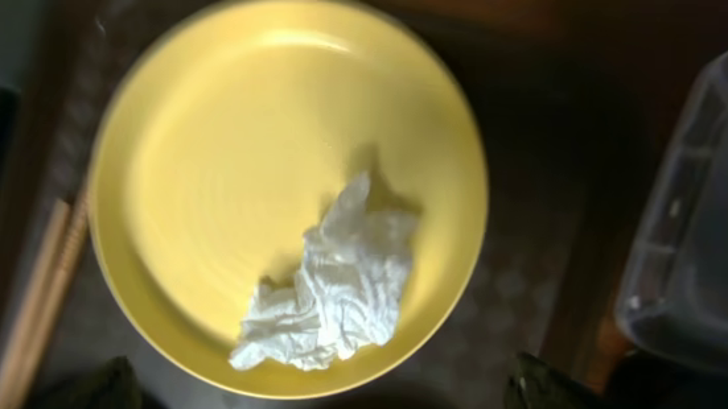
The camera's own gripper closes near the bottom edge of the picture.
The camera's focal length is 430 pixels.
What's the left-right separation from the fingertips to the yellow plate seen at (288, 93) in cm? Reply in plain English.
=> Maybe 1.3 cm left.
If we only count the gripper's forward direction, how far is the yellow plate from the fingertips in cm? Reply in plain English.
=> Approx. 14.8 cm.
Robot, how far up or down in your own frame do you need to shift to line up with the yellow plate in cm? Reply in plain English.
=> Jog 4.7 cm up.
